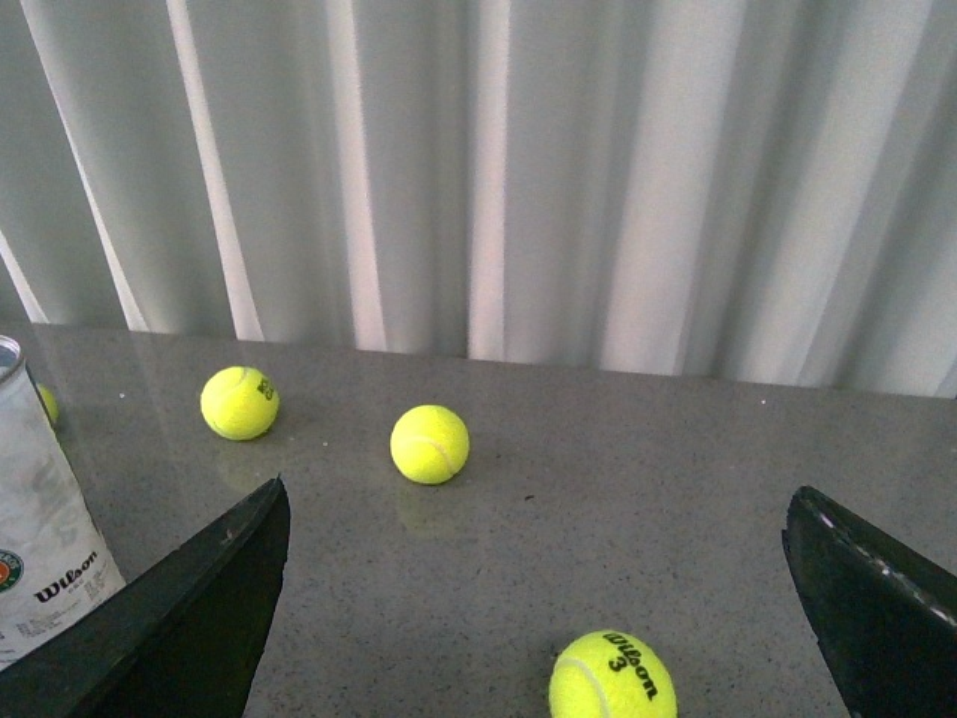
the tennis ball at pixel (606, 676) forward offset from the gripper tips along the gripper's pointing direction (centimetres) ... 10.7
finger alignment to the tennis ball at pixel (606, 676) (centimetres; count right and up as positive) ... +5.7, -21.9
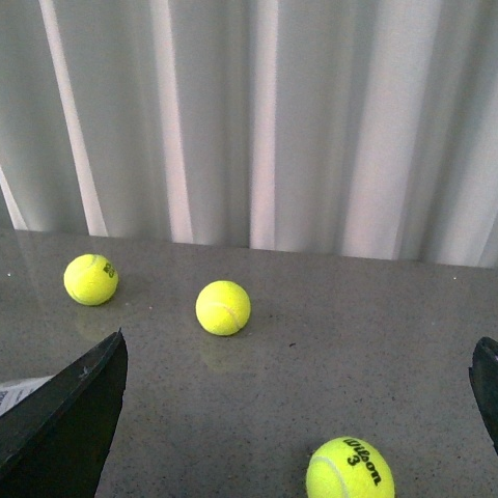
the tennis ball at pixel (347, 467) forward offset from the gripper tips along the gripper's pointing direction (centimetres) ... 10.9
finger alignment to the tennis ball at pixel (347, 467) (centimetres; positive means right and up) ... +5.7, -22.0
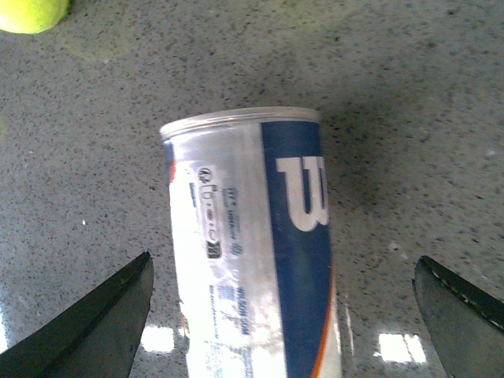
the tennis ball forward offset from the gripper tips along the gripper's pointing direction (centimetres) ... 15.6
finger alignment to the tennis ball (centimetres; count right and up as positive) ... -15.8, +6.8
